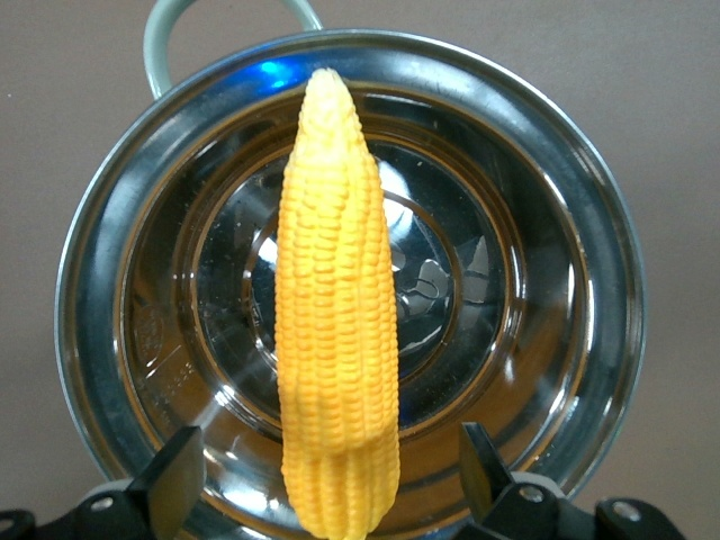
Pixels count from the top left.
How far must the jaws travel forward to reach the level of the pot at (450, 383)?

12.3 centimeters

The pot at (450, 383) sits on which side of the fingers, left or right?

Right

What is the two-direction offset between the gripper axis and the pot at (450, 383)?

7.1 centimeters right / 2.9 centimeters down

